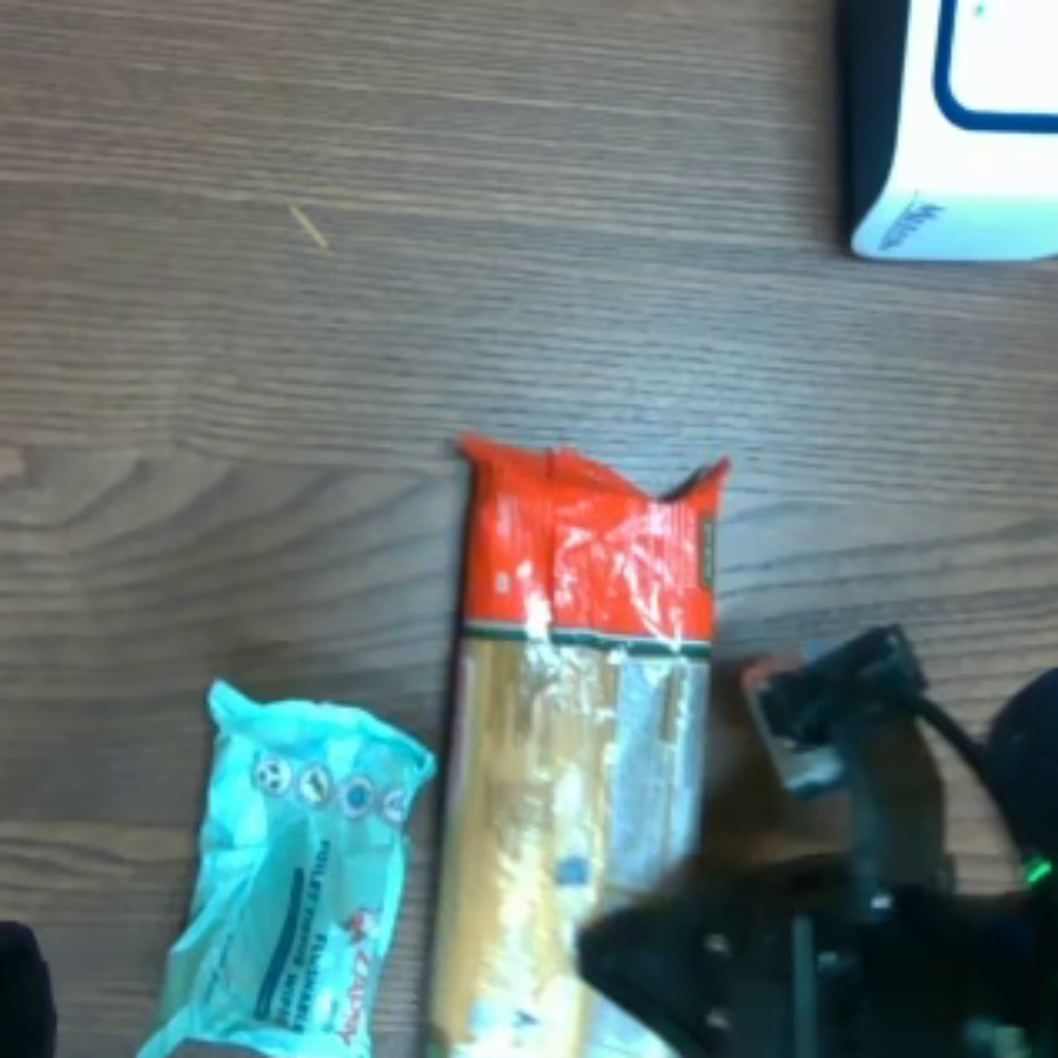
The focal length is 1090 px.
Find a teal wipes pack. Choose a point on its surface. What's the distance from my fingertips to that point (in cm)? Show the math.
Where the fingertips would meet: at (599, 988), depth ~ 9.5 cm
Teal wipes pack: at (318, 769), depth ~ 35.1 cm
Forward = object depth - fingertip depth = 35.1 - 9.5 = 25.6 cm
Right of the fingertips ~ -9.4 cm
Down from the fingertips ~ 2.0 cm
Distance = sqrt(forward**2 + right**2 + down**2) = sqrt(25.6**2 + (-9.4)**2 + 2.0**2) = 27.3 cm
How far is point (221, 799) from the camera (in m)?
0.348
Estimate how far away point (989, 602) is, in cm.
40.9
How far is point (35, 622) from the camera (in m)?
0.357
